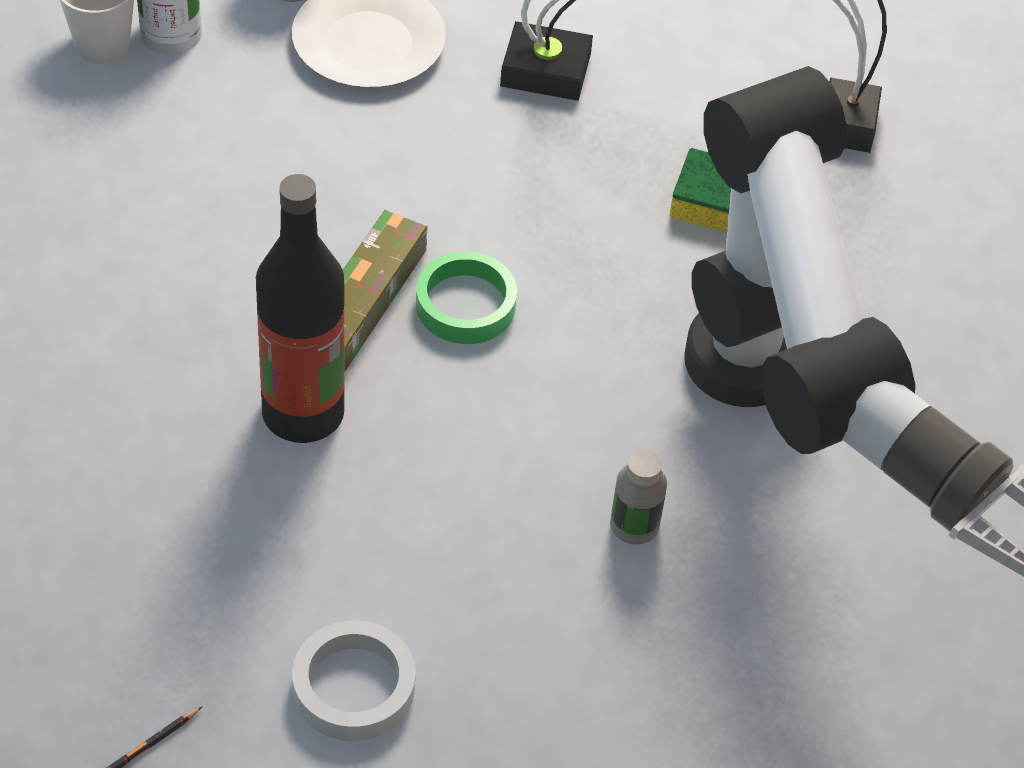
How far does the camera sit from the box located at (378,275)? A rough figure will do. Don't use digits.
Two hundred twenty centimetres
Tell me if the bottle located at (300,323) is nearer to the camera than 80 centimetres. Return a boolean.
False
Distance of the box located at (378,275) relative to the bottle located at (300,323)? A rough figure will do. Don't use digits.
Twenty-three centimetres
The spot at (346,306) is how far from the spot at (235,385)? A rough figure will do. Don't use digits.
Thirteen centimetres
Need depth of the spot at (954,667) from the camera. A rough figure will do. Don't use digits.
Two hundred one centimetres
